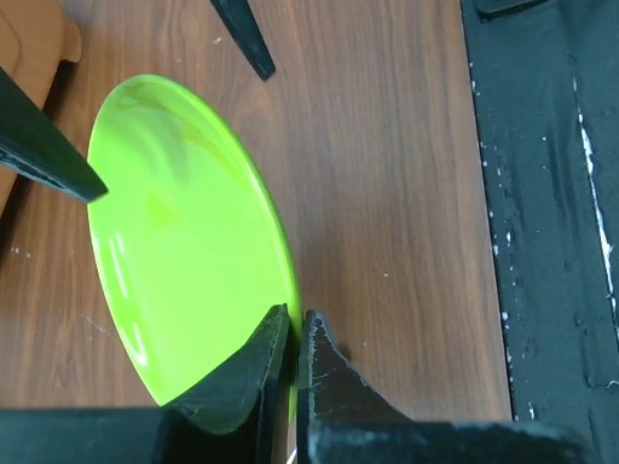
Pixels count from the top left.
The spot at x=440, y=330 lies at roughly 30.0 centimeters from the camera.
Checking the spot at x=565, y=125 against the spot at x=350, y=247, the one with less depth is the spot at x=565, y=125.
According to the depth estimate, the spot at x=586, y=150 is 28.0 centimeters from the camera.
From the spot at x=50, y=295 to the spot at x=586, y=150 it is 46.2 centimeters.
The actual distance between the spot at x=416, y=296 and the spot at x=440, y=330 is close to 2.7 centimeters.
